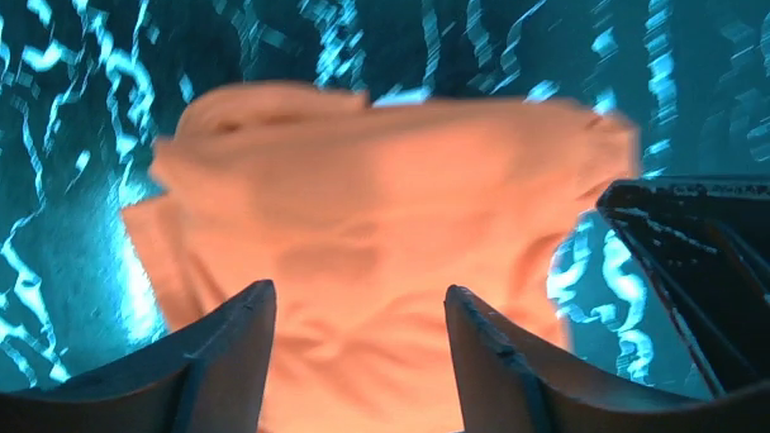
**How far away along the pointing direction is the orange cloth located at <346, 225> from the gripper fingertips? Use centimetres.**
6.1 centimetres forward.

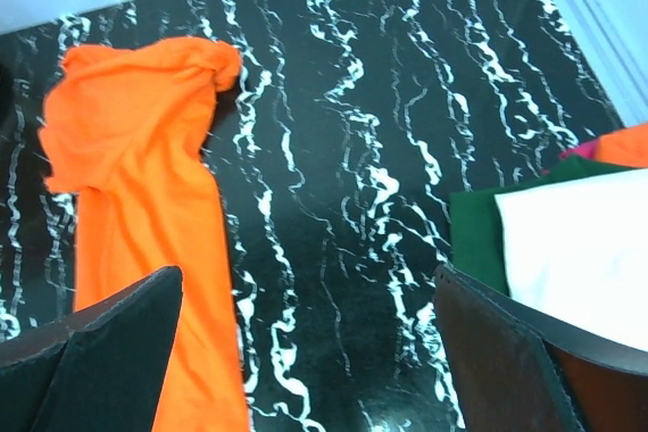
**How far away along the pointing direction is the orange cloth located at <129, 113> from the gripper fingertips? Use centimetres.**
32.9 centimetres forward.

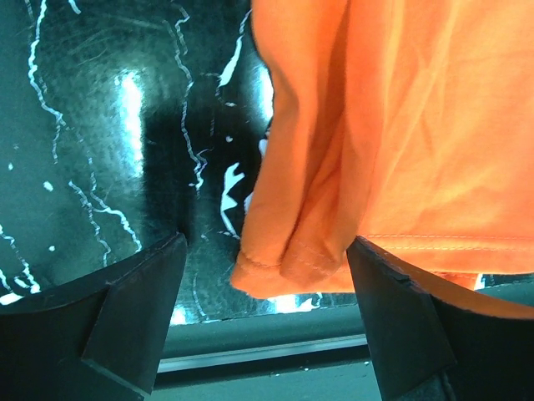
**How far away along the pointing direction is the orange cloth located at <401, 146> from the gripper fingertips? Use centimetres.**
2.4 centimetres forward.

